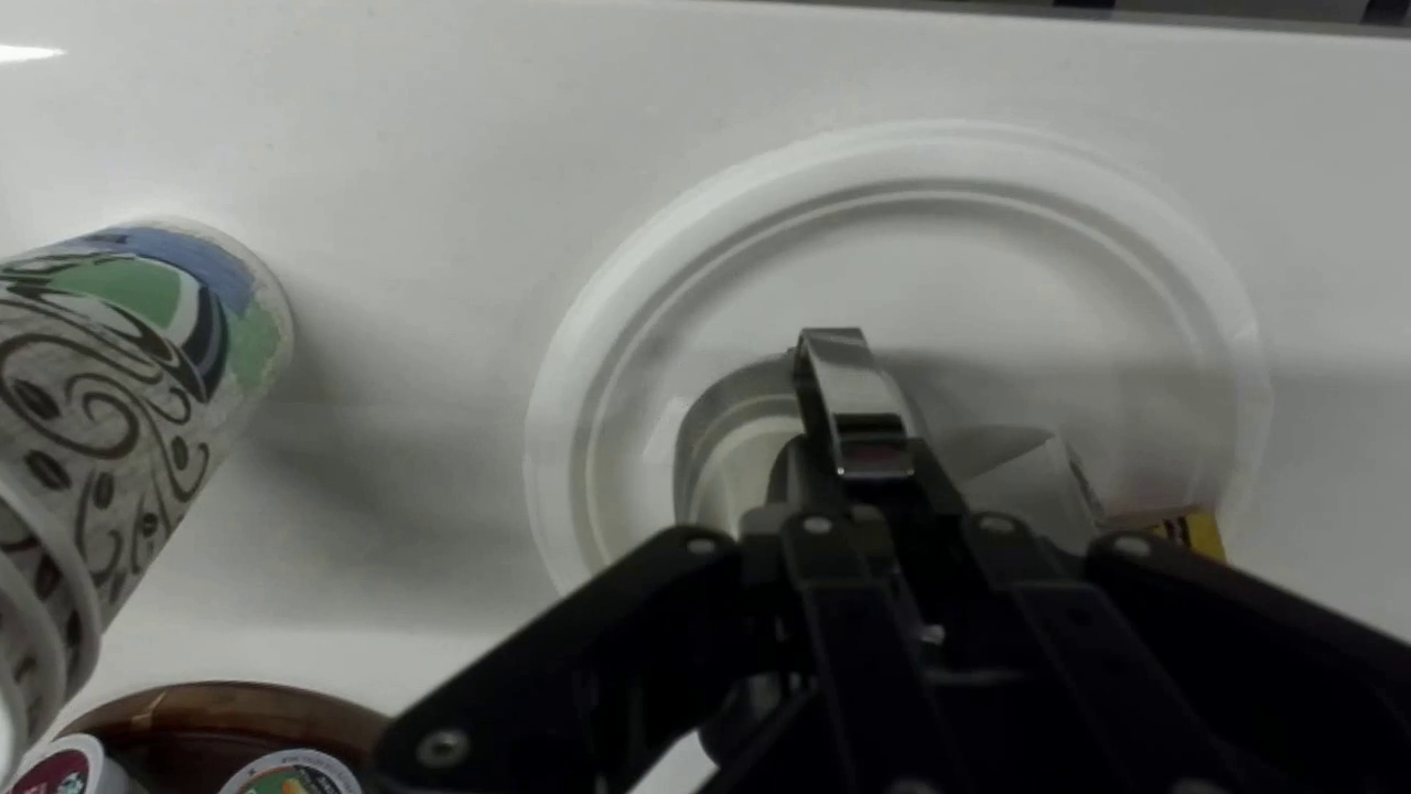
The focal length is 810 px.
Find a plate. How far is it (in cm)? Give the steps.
Pixel: (1045, 301)
Edge pixels: (538, 374), (1251, 311)
Span in pixels = sqrt((1251 - 538)^2 + (374 - 311)^2) = 716 px
True span: about 21.3 cm
Depth = focal length * true span / span in pixels = 810 * 21.3 / 716 = 24.1 cm
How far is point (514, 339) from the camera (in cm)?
25.1
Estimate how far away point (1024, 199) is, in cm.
22.1
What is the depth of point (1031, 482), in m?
0.252
